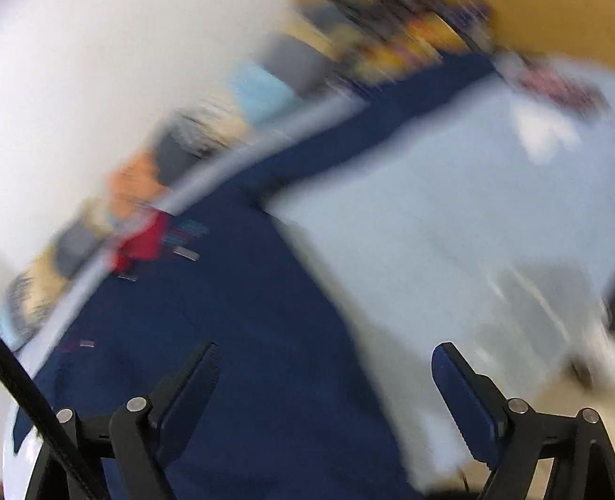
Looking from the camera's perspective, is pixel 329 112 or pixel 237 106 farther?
pixel 237 106

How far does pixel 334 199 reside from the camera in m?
0.413

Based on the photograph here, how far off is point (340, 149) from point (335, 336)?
1.132ft

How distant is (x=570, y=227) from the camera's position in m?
0.212

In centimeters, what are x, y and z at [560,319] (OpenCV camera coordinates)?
(21.7, 5.8, 17.1)

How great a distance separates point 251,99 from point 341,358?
711mm

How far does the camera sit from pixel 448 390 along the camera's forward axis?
0.279 ft

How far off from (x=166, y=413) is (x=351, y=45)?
765 millimetres

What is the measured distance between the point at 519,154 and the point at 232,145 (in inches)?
24.94

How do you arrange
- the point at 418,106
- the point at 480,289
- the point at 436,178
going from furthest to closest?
the point at 418,106 → the point at 436,178 → the point at 480,289

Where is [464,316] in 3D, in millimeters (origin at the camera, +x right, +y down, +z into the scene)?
(139, 58, 223)

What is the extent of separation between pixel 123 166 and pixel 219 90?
0.543 meters

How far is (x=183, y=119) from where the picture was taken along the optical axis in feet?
3.597

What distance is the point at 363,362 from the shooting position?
242 mm

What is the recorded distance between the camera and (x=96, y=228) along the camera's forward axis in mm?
724

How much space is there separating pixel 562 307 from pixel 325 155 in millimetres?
434

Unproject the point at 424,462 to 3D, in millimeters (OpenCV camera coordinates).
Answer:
(85, 160, 160)

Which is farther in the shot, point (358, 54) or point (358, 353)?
point (358, 54)

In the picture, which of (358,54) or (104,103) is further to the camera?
(104,103)

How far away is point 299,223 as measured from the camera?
41.3cm

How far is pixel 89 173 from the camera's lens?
39.49 inches

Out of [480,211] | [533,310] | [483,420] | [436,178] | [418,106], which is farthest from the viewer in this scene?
[418,106]

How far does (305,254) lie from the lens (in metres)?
0.362
